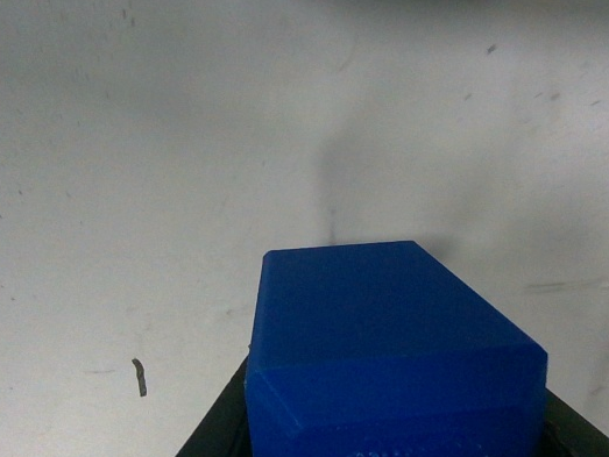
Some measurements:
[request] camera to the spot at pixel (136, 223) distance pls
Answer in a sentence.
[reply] From the lens, the spot at pixel (136, 223) is about 15.9 cm away.
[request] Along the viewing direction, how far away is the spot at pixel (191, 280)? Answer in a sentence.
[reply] The spot at pixel (191, 280) has a depth from the camera of 16.4 cm.
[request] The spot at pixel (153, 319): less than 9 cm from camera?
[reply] No.
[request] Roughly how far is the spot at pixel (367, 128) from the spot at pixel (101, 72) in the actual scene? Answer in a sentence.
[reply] The direct distance between the spot at pixel (367, 128) and the spot at pixel (101, 72) works out to 8.7 cm.
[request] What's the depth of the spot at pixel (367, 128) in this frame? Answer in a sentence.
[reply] The spot at pixel (367, 128) sits 16.1 cm from the camera.
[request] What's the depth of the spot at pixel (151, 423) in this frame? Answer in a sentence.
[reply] From the viewpoint of this photo, the spot at pixel (151, 423) is 17.3 cm away.
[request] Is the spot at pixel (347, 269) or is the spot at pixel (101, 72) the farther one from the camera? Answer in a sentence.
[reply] Seen from the camera, of the spot at pixel (347, 269) and the spot at pixel (101, 72) the further one is the spot at pixel (101, 72).
